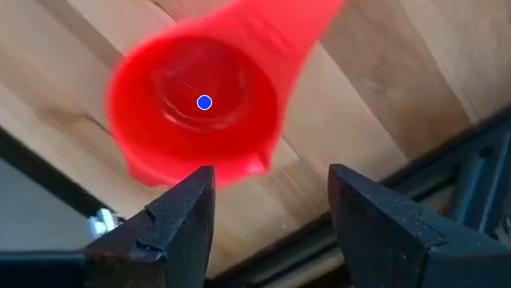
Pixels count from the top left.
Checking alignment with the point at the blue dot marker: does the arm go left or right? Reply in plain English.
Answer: The side of the gripper that the point at the blue dot marker is on is the left.
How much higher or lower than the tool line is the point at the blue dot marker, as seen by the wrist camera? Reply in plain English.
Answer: For the arm to point straight at the point at the blue dot marker, its up/down shift in the gripper's own frame is 0.2 centimetres up.
